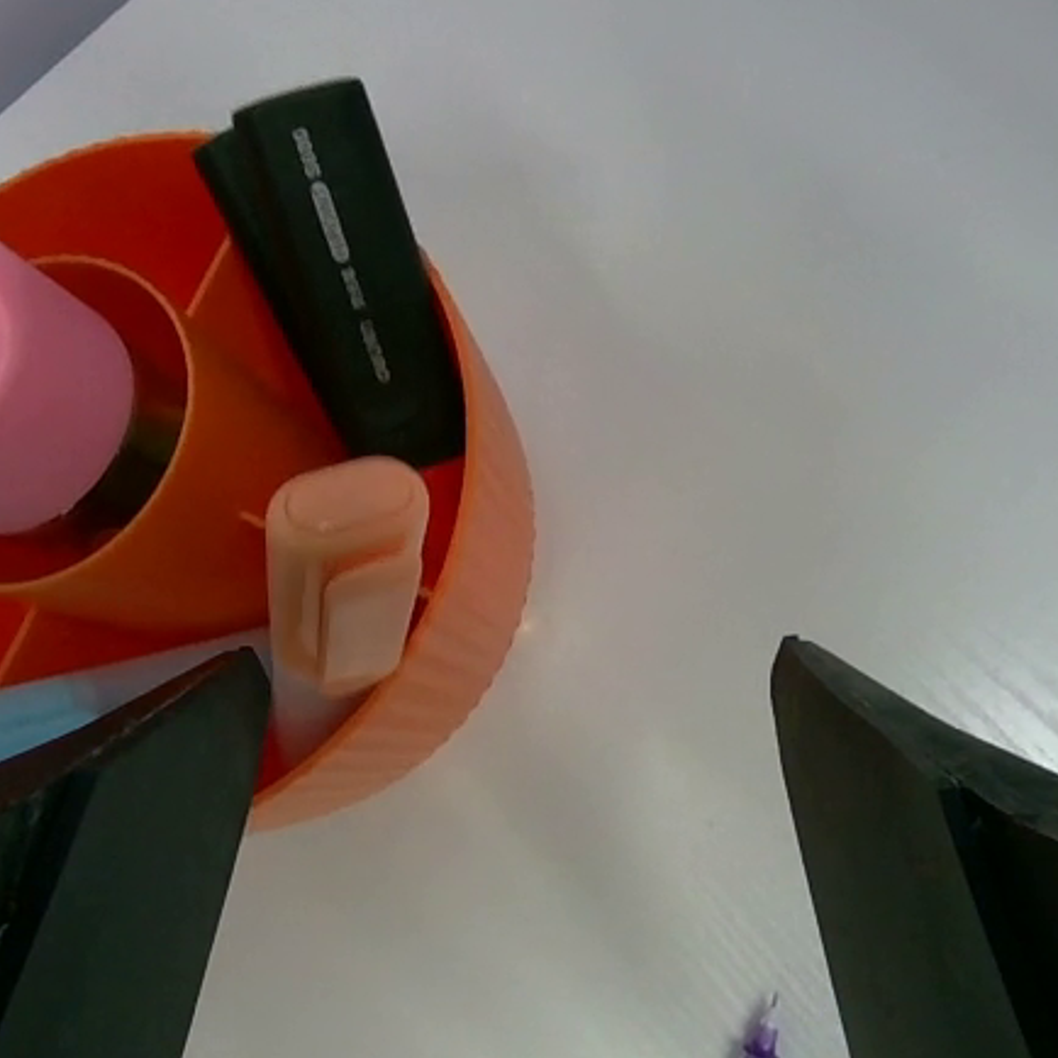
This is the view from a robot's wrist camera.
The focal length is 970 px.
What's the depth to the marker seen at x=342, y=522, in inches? That's 5.7 inches.
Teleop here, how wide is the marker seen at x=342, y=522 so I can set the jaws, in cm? I'd estimate 2.3 centimeters.
